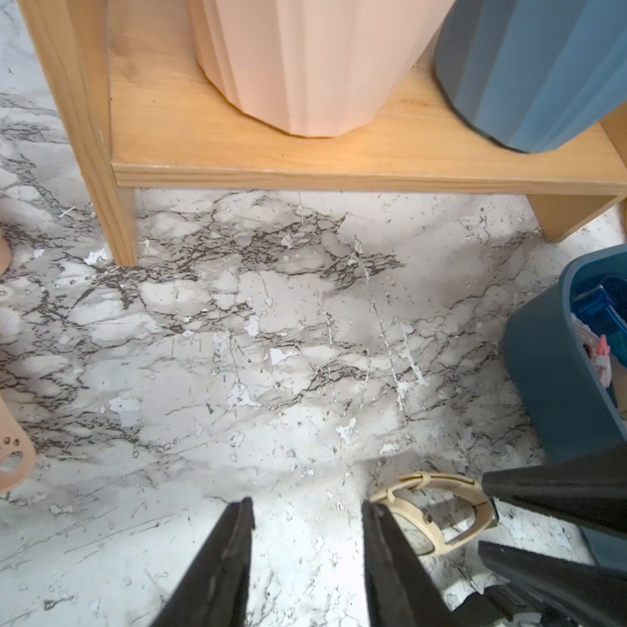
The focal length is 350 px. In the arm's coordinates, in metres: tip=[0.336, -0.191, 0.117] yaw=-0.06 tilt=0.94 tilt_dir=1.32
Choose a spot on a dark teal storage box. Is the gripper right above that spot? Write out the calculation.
Dark teal storage box: at (577, 419)
Spot straight below the gripper: (253, 509)
Gap right in the picture ≈ 0.183 m
Gap up in the picture ≈ 0.044 m
Picture right, in the arm's axes = (cos(yaw), sin(yaw)) = (cos(-0.06), sin(-0.06)) = (0.998, -0.060)
Picture up, in the arm's axes = (-sin(yaw), cos(yaw)) = (0.060, 0.998)
Move = gap right × picture right + gap up × picture up = 0.183 × (0.998, -0.060) + 0.044 × (0.060, 0.998) = (0.185, 0.033) m
Target = tip + move = (0.336, -0.191) + (0.185, 0.033) = (0.521, -0.158) m
Distance to move = √(0.185² + 0.033²) = 0.188 m
Lined up (within 0.02 m)? 0.188 ≥ 0.02, so no
